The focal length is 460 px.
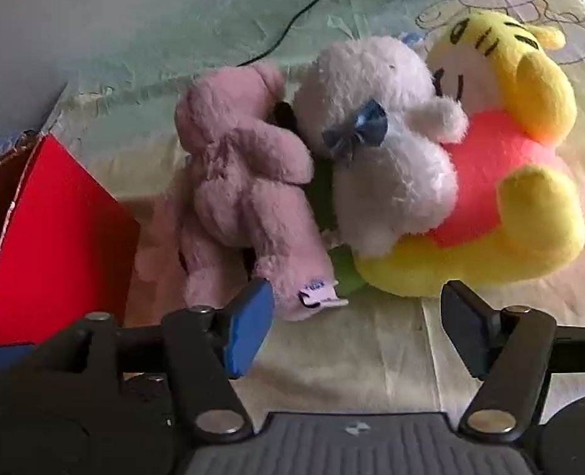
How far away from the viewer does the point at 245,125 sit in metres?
0.249

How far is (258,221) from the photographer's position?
0.235 metres

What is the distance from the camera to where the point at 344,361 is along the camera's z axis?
0.876 feet

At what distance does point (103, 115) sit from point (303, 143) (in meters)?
0.444

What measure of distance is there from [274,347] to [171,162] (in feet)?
0.776

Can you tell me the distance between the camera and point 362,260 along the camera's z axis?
0.240 meters

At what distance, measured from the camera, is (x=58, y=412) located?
6.0cm

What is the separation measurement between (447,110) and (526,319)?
148 millimetres

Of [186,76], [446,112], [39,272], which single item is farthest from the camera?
[186,76]

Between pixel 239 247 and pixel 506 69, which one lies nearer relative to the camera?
pixel 506 69

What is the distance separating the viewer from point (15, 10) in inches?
24.91

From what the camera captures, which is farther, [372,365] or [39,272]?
[39,272]

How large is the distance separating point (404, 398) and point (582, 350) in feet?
0.562

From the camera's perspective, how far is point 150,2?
2.080 ft

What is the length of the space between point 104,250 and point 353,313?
0.698ft

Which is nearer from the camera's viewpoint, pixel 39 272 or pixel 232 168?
pixel 232 168

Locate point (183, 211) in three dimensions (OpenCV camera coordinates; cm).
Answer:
(-6.5, -1.4, 27.1)

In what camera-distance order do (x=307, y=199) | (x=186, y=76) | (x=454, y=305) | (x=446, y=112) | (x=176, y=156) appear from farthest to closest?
(x=186, y=76) → (x=176, y=156) → (x=307, y=199) → (x=446, y=112) → (x=454, y=305)

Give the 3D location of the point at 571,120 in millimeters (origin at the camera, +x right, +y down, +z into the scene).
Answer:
(137, -55, 196)

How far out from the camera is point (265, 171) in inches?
9.44

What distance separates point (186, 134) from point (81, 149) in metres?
0.370

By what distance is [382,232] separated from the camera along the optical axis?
223 mm

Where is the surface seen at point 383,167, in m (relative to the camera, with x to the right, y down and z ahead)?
(0.043, -0.033, 0.214)
